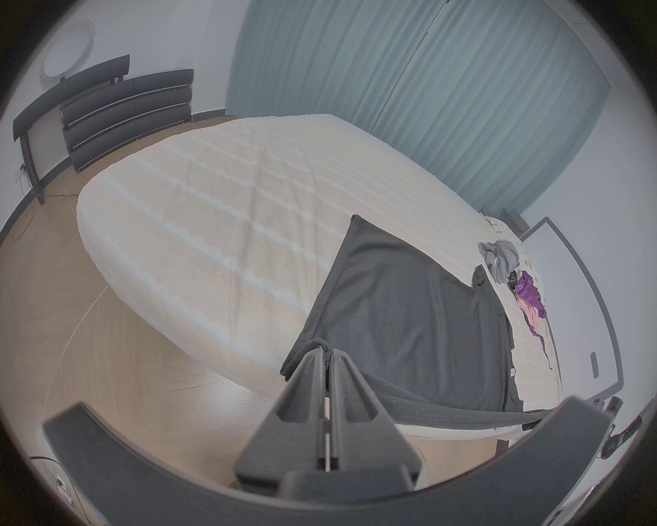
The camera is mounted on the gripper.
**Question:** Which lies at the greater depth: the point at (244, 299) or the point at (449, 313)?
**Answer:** The point at (449, 313).

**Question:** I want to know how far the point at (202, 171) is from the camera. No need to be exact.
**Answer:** Approx. 276 mm.

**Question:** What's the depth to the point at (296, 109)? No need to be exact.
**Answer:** Approx. 1370 mm.

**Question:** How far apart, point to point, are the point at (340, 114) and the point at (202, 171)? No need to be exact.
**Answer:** Approx. 1565 mm.

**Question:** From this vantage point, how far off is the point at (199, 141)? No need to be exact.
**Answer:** Approx. 326 mm.

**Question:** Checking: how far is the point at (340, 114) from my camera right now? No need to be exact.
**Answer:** Approx. 1294 mm.

